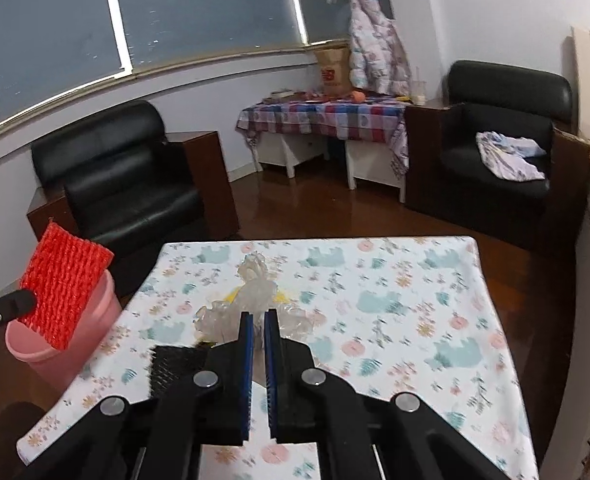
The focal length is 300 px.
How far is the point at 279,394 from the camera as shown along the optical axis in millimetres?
74

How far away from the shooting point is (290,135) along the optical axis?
203.2 cm

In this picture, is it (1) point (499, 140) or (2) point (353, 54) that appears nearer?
(1) point (499, 140)

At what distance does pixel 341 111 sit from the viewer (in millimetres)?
1545

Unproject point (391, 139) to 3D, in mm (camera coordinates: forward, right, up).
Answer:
(1389, 490, 496)

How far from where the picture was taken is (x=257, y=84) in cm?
212.6

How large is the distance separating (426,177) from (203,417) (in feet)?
4.844

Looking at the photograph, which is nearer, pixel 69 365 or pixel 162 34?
pixel 69 365

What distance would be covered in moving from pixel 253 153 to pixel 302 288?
2.097m

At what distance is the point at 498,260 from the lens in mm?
1061

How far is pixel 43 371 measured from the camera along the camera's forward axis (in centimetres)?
28.4

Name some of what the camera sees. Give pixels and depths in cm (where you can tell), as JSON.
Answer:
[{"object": "black net", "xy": [176, 364]}, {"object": "flowery counter", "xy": [407, 303], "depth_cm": 34.5}, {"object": "clear plastic wad", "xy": [255, 291]}]

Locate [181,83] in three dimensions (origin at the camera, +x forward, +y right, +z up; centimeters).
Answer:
(168.4, -71.6, 104.2)

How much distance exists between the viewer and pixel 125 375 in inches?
11.45

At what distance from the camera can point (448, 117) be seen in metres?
1.216

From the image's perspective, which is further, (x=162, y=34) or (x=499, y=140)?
(x=162, y=34)

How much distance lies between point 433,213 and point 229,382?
1.524m

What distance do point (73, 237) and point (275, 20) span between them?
2.582m
